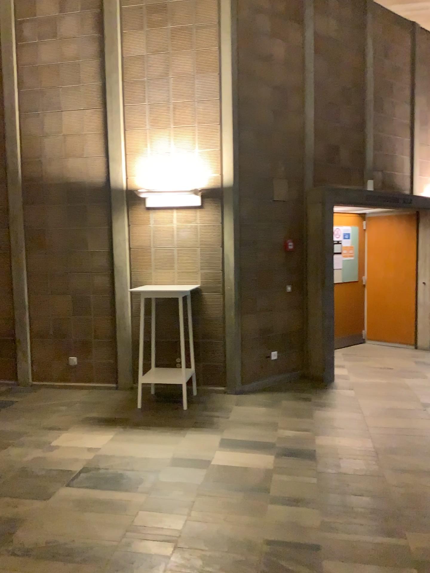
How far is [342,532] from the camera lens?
2.59 meters

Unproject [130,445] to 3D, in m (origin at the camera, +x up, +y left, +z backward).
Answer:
(-1.30, 0.66, -3.75)

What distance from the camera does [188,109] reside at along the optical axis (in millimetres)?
4965

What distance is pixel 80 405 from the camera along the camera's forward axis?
185 inches

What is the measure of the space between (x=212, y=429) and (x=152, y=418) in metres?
0.62

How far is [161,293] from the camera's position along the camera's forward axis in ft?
15.5

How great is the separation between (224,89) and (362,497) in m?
3.92

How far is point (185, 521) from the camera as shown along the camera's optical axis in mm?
2707

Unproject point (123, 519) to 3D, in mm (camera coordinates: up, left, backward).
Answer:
(-1378, 524, -2738)

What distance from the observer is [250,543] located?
8.22ft

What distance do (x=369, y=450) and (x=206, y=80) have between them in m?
3.82

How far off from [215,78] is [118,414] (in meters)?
3.49

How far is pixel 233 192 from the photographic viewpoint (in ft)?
16.2

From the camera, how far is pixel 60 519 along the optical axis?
275 cm

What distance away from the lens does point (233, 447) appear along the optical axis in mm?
3697

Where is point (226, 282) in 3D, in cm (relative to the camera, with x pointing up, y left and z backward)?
(-2, -13, -495)

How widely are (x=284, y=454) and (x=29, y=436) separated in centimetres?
210
